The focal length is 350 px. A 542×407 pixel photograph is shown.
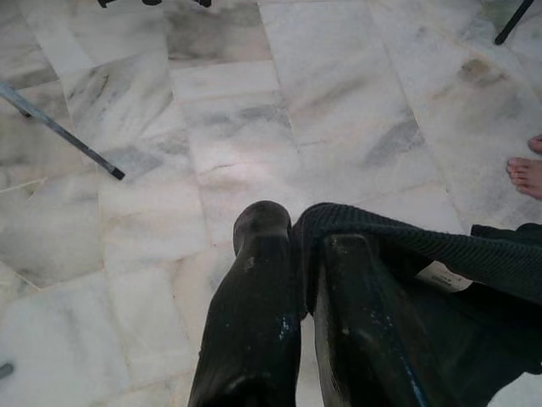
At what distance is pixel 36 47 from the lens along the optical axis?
104.6cm

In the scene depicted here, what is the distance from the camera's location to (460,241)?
3.15 inches

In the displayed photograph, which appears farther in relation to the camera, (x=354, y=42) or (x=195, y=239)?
(x=354, y=42)

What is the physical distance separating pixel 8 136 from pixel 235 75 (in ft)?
2.164

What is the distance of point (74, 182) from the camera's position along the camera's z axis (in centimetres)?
90.4

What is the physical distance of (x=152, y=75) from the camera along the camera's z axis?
0.979 metres

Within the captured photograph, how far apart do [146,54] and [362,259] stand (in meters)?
1.105

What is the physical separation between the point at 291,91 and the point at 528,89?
610 millimetres

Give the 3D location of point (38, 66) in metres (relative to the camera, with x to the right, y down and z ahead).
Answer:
(-0.701, -0.409, 1.023)

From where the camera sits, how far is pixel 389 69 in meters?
0.924

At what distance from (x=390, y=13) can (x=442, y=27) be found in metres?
0.148

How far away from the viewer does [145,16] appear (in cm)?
104.5

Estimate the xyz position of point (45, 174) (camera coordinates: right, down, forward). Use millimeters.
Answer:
(-610, -78, 917)

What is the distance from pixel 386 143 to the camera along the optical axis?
86.7cm

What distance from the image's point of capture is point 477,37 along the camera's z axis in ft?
3.060

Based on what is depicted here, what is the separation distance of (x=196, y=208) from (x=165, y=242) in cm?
11.3

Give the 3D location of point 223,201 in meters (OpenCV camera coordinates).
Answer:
(-0.121, -0.005, 0.856)

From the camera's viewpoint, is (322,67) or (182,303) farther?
(322,67)

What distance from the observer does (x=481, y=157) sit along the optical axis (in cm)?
83.4

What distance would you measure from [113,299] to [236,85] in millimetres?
634

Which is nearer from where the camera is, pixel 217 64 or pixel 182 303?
pixel 182 303
